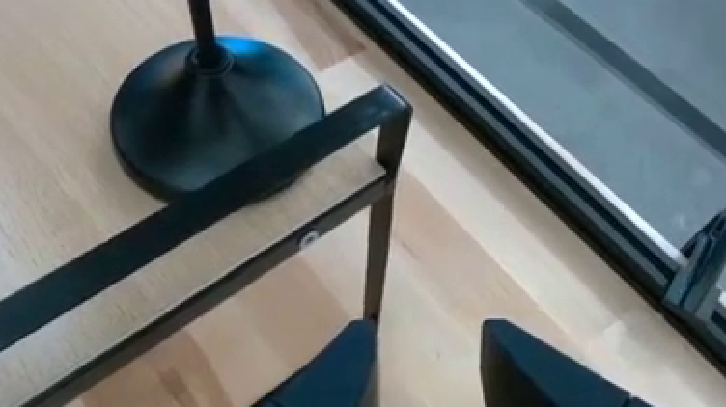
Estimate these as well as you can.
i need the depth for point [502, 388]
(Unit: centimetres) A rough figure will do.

9 centimetres

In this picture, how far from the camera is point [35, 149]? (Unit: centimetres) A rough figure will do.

20 centimetres

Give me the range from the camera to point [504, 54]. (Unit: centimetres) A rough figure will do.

167 centimetres

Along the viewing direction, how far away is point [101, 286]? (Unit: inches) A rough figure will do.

6 inches

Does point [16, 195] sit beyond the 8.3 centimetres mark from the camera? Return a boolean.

true

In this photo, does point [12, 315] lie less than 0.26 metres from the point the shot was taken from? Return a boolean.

true

